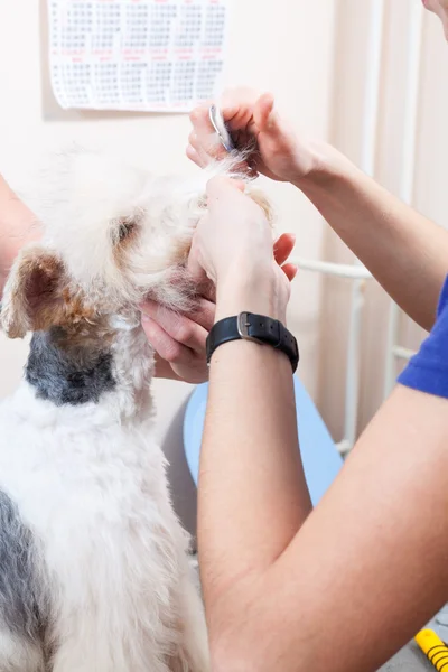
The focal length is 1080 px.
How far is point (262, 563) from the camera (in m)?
0.71
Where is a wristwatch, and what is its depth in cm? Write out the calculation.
Pixel: (253, 334)
Edge pixels: (212, 328), (296, 341)
Span in the image = sqrt((296 - 212)^2 + (341 - 328)^2) = 85 px
True span: about 6.0 cm
Depth = focal length * true span / span in the image = 1080 * 6.0 / 85 = 76.2 cm
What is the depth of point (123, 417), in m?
0.97
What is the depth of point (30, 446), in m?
0.96
